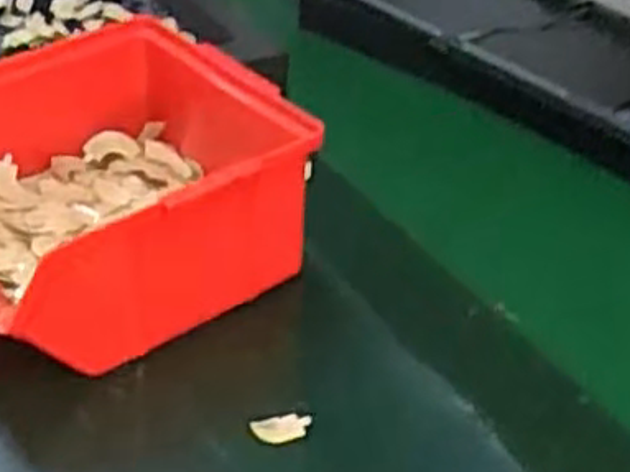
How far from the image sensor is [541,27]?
55.0 centimetres

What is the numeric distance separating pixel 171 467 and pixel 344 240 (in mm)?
135

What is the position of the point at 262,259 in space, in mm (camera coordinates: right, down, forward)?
(-19, 8, 380)

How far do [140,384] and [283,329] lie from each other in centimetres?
5.8

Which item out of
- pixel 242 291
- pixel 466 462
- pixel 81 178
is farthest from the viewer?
pixel 81 178

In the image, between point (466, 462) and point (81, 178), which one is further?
point (81, 178)

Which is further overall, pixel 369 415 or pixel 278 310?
pixel 278 310

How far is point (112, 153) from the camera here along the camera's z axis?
17.55 inches

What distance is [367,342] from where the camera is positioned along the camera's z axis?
1.245 ft

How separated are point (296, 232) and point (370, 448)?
0.284 ft

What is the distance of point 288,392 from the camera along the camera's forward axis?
1.177ft

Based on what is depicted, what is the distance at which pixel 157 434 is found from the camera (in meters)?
0.34

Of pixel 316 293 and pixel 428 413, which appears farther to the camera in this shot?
pixel 316 293

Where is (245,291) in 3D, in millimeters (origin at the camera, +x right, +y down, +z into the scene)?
(-25, 20, 385)

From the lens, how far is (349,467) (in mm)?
337

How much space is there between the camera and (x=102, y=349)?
355 mm

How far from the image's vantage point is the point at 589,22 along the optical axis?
55.9 cm

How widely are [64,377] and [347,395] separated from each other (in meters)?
0.10

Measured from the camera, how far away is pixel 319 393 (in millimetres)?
360

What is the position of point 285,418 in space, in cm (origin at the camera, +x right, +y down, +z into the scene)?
(-1.0, 6.1, 34.9)

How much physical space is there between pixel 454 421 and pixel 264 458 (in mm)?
64

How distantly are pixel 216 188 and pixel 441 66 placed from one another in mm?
210

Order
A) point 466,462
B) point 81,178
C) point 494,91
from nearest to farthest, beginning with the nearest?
point 466,462, point 81,178, point 494,91
